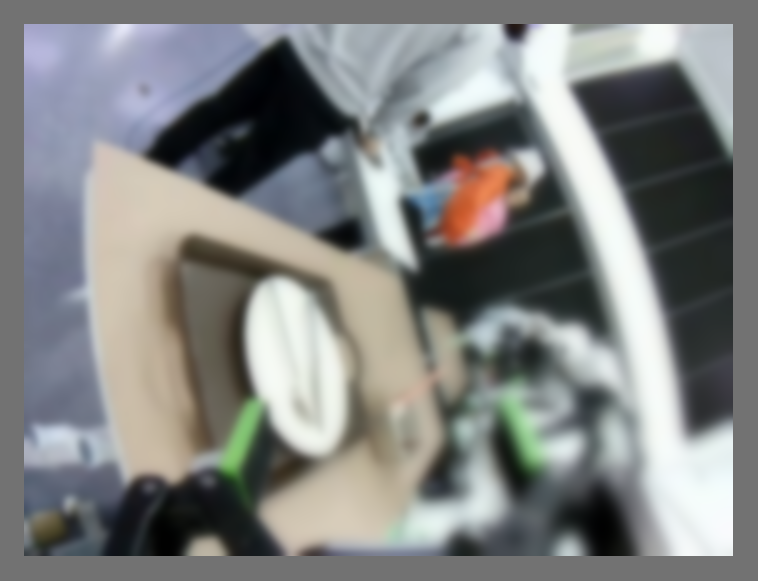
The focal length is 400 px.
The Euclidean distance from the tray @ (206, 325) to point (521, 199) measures 2.87 m.
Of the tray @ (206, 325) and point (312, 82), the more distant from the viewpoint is point (312, 82).
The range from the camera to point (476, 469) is 2.28 m.
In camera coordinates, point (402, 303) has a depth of 1.32 m.
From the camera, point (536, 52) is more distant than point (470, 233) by 1.57 m.
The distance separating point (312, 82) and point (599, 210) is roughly 4.19 m.
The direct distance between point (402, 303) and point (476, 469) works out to 1.51 m.
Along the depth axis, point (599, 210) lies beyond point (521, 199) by 1.26 m.
